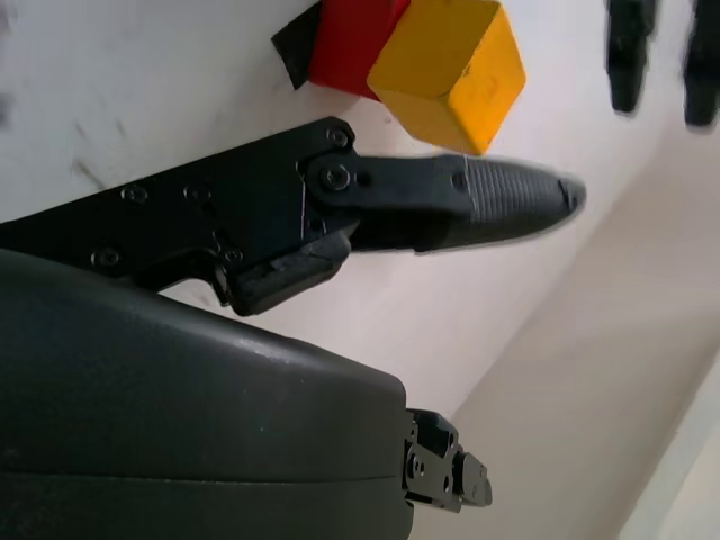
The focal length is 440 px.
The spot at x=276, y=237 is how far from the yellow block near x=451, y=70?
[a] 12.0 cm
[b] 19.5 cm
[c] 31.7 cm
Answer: a
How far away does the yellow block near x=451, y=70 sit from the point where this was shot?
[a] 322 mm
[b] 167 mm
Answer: b
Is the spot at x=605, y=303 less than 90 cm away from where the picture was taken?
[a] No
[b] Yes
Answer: b
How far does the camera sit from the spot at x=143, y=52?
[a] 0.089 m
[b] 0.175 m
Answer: b
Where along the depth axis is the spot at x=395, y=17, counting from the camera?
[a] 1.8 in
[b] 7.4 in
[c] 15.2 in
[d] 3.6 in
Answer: b
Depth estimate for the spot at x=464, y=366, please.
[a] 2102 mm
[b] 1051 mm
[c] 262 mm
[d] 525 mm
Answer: d
